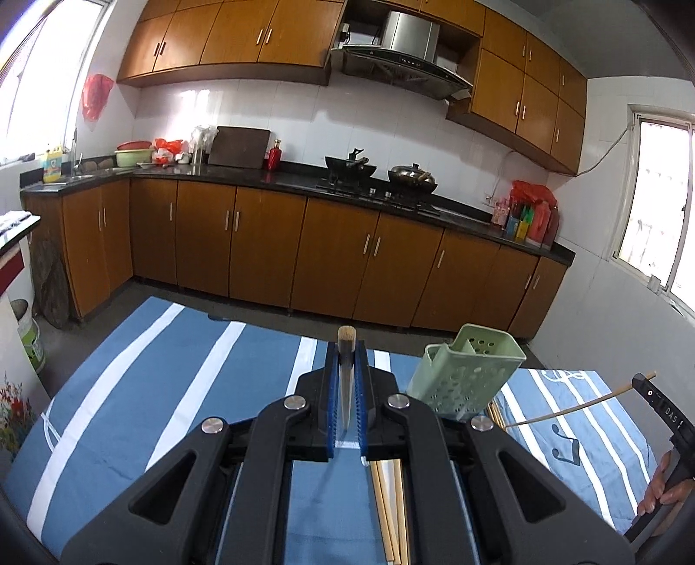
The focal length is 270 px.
Estimate depth: the spot at pixel (248, 101). Answer: 1.48 m.
What's the distance between the single chopstick at (346, 343) and the pale green perforated utensil holder at (467, 373)? Answer: 0.24 m.
Work out how far the single chopstick at (346, 343) is from the camera's viewpoint. Answer: 0.11 m.
Find out if the pale green perforated utensil holder at (467, 373) is farther than 0.1 m from the camera Answer: Yes.
Kindly provide the distance between the spot at pixel (334, 117) and the spot at pixel (248, 101). Answer: 0.64 m.
The spot at pixel (177, 324) closer than 0.7 m to the lens? Answer: Yes.
If you measured straight from the spot at pixel (414, 187) to the spot at pixel (193, 220) with a ruler, what would you get? Answer: 1.27 m.
Estimate the true distance between the spot at pixel (476, 117) and the spot at pixel (177, 324). Answer: 1.83 m.
